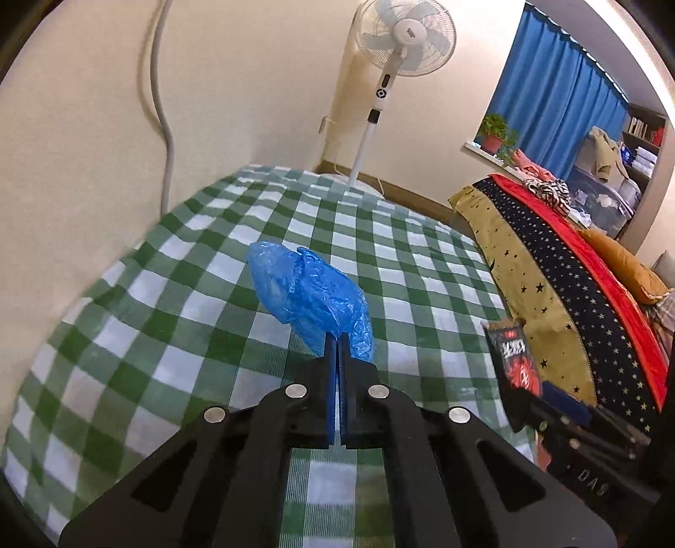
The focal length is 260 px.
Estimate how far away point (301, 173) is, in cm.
46.2
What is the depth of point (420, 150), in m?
1.290
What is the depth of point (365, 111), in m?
1.195
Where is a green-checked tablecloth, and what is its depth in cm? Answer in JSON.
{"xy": [177, 337], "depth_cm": 17.1}
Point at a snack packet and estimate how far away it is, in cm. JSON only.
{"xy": [515, 352], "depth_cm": 14.9}
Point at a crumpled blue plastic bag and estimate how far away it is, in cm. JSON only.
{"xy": [310, 297], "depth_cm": 12.5}
